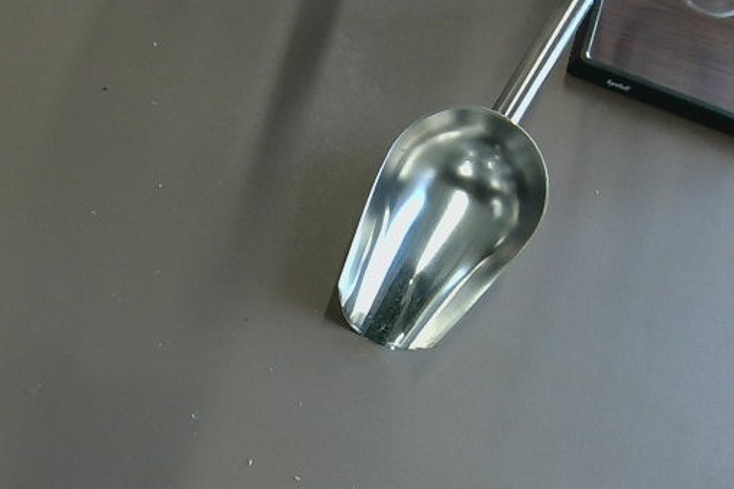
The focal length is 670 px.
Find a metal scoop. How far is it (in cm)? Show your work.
Pixel: (445, 230)
Opposite edges: (420, 119), (540, 219)
Size in the image = √((540 − 420)² + (219 − 119)²) = 156 px
Physical size ≈ 9.0 cm
Distance = focal length × physical size / size in the image = 670 × 9.0 / 156 = 38.7 cm
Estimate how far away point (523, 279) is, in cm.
42.3
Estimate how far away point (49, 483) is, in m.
0.375
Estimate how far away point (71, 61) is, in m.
0.414
